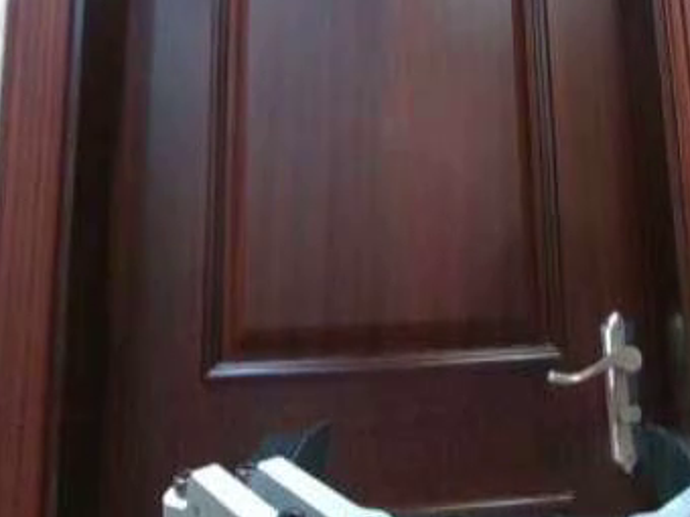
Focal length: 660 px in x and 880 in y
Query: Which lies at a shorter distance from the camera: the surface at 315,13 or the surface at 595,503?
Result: I'd say the surface at 595,503.
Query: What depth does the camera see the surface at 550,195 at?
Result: The depth is 81.8 centimeters.
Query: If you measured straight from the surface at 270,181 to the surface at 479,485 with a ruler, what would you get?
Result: 38.1 centimeters
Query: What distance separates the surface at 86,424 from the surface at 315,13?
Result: The distance is about 46.3 centimeters.
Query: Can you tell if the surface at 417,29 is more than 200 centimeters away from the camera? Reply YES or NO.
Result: NO.
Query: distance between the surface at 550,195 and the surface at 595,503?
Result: Best guess: 28.9 centimeters.
